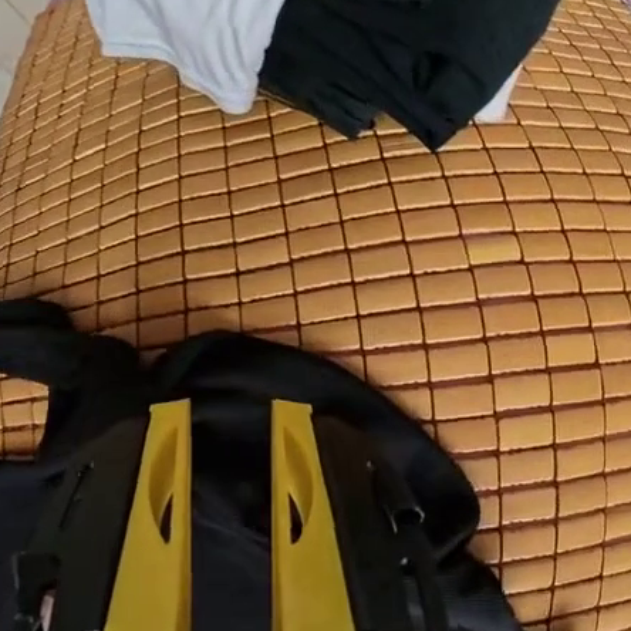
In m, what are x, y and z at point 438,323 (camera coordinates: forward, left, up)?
(0.326, -0.101, -0.004)

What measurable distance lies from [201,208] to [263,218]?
0.216 feet

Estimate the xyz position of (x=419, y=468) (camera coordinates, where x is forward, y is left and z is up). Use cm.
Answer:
(28.5, -8.3, -11.2)

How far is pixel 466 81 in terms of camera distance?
0.262 metres

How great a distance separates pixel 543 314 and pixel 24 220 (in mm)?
572

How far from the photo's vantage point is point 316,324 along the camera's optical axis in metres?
0.337

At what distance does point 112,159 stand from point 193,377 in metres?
0.291

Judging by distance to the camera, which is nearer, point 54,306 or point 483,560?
point 483,560

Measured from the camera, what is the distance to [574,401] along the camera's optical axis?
0.976 feet

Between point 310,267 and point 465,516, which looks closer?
point 465,516

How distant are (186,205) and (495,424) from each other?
34.4 centimetres

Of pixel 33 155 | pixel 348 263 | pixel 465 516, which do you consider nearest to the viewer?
pixel 465 516

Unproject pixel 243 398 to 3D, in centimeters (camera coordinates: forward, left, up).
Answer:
(30.2, 5.6, -6.4)

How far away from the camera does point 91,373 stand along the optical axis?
317 millimetres

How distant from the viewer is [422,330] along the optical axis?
32.7 centimetres

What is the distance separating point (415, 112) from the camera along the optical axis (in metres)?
0.292

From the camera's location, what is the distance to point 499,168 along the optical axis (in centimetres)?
35.6

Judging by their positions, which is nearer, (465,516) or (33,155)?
(465,516)

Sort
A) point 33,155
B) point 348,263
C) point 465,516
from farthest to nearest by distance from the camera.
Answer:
point 33,155 → point 348,263 → point 465,516

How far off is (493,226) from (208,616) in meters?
0.413

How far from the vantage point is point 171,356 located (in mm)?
326

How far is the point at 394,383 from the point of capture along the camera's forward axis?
0.317m

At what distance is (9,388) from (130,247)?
0.214 metres
